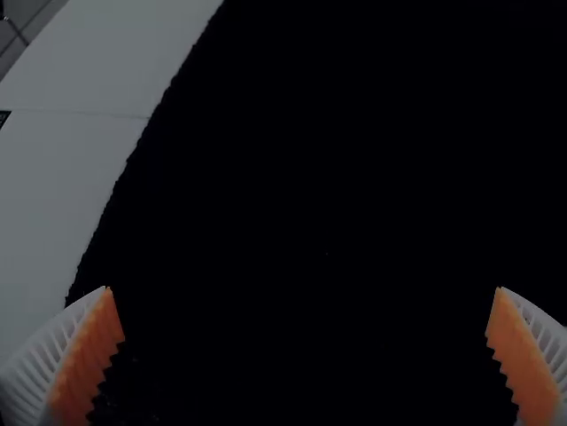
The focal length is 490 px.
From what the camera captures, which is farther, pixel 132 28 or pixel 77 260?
pixel 132 28

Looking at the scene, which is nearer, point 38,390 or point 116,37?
point 38,390

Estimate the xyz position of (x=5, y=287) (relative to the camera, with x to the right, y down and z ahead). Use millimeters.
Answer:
(-191, 42, 248)

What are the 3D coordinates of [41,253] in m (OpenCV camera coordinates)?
(-0.169, 0.020, 0.263)

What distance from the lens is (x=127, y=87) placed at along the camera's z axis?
0.345 meters

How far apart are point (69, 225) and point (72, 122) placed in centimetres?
9.8

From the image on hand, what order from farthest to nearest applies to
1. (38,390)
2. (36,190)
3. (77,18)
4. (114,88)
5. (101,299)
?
(77,18)
(114,88)
(36,190)
(101,299)
(38,390)

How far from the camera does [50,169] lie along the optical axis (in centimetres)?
30.0

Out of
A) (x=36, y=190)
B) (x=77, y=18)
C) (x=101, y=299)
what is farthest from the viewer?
(x=77, y=18)

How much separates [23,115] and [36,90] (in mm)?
31

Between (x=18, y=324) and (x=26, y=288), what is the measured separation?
0.080ft

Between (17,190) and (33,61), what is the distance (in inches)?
6.55

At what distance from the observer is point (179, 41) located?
0.376 meters

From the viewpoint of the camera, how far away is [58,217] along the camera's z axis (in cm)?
27.8

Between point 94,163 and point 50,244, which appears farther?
point 94,163

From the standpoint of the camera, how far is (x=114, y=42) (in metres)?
0.380

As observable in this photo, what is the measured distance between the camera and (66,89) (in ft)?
1.138

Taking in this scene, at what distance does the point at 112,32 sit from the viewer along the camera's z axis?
389mm

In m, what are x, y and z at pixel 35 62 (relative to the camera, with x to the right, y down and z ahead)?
(-0.261, -0.152, 0.372)

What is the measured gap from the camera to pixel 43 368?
0.085m

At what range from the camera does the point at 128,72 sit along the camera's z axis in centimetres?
35.5

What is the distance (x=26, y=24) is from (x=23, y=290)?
6.762 ft
